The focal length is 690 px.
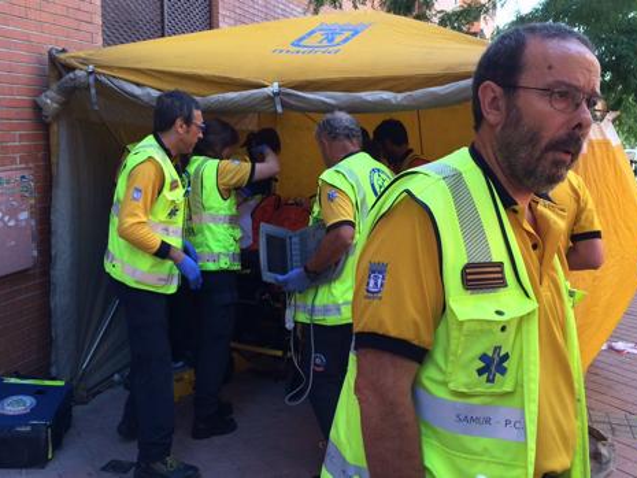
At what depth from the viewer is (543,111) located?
1628mm

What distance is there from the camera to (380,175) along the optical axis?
13.1 ft

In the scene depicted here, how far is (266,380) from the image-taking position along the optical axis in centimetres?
595

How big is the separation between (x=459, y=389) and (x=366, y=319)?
9.8 inches

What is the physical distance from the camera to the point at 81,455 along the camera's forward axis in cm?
434

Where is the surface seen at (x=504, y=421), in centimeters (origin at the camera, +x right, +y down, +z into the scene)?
(41, 40, 151)

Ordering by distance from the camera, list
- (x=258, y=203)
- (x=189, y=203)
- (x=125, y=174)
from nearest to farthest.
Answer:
(x=125, y=174) < (x=189, y=203) < (x=258, y=203)

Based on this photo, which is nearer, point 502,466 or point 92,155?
point 502,466

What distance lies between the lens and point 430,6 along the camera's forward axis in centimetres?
1034

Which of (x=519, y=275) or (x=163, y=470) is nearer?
(x=519, y=275)

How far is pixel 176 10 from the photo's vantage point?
274 inches

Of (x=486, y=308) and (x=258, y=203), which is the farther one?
(x=258, y=203)

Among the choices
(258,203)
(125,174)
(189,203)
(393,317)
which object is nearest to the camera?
(393,317)

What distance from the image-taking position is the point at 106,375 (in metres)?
5.47

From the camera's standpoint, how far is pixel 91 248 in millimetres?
5232

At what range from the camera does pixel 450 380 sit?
1.49m

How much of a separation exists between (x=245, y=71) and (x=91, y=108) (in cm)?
124

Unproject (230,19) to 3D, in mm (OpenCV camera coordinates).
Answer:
(-1008, -2518, 7934)

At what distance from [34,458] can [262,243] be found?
6.22 ft

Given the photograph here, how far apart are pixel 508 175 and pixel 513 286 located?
300 millimetres

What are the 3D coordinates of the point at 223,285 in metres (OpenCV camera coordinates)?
(-0.63, 0.31, 4.62)

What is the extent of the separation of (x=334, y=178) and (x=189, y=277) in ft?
3.24

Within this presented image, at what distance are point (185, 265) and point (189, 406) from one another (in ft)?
6.05
